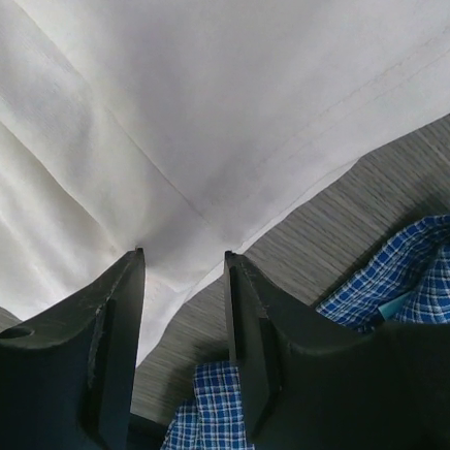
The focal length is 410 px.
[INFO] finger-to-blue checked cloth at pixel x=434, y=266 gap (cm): 10.1
